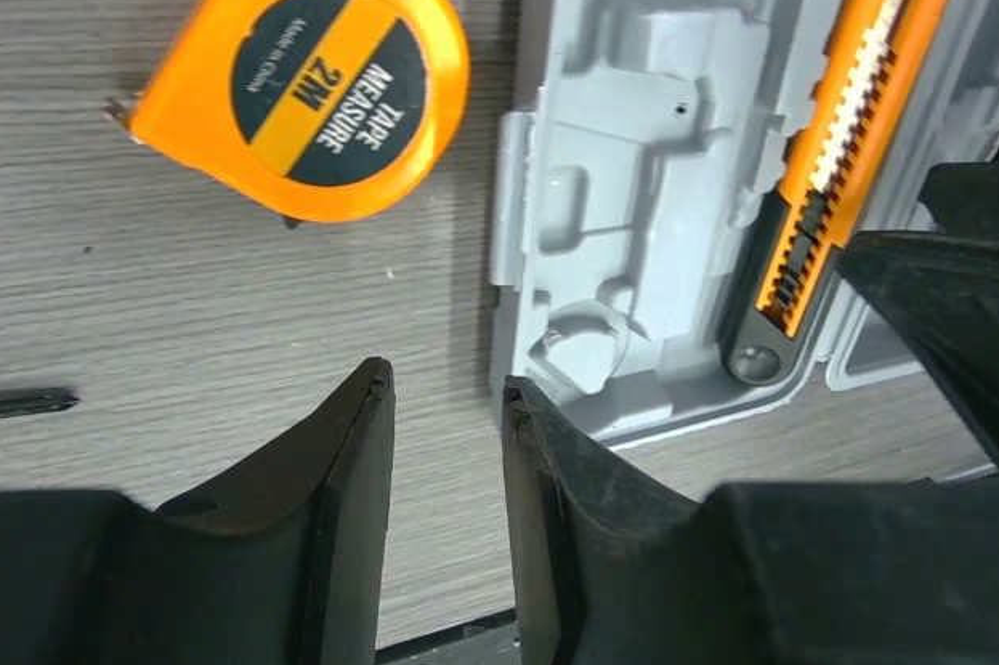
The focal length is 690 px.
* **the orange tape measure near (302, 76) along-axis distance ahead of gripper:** 40 mm.
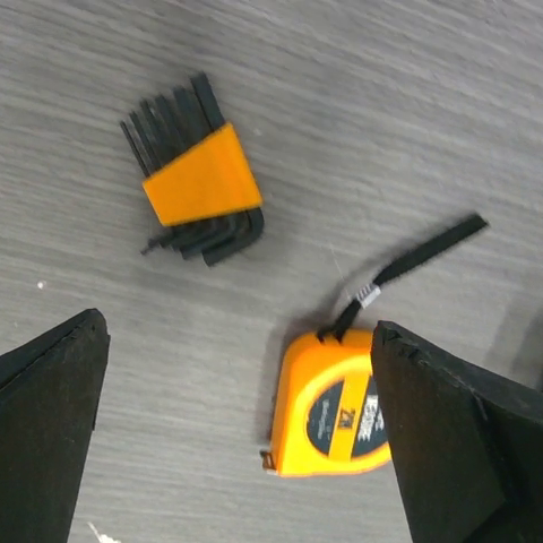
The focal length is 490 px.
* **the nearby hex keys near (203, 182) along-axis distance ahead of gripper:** 48 mm.
